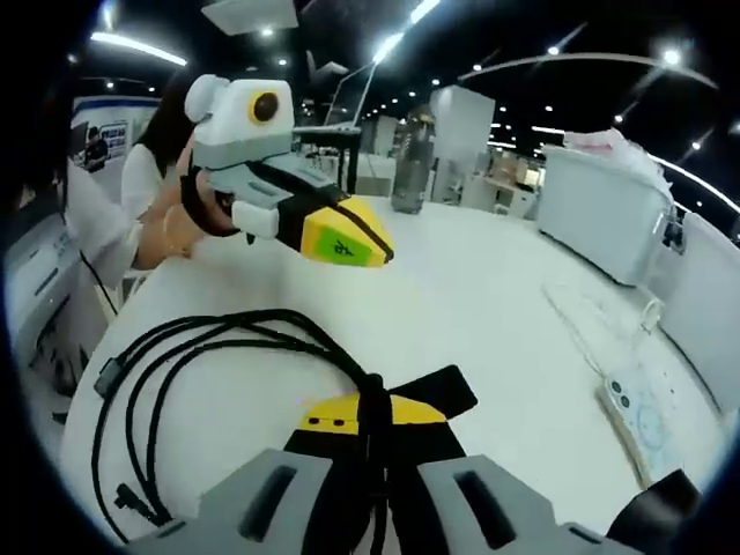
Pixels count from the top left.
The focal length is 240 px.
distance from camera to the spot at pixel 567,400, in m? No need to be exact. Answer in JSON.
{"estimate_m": 0.13}
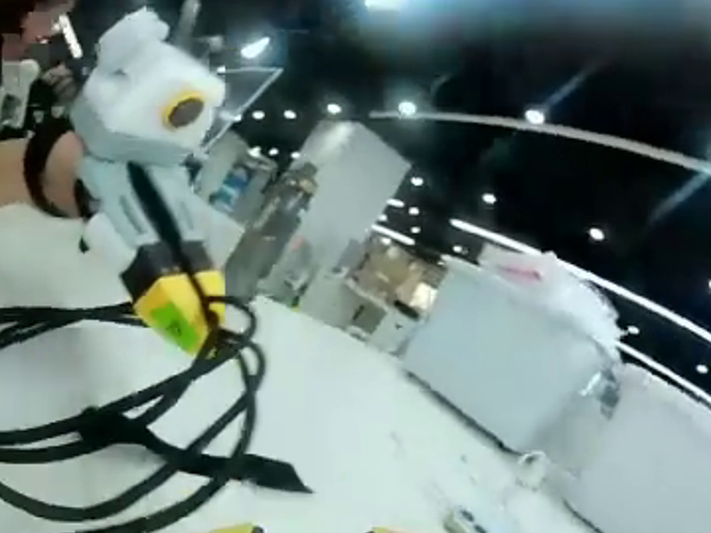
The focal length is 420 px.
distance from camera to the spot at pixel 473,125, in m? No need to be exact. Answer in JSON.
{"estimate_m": 4.23}
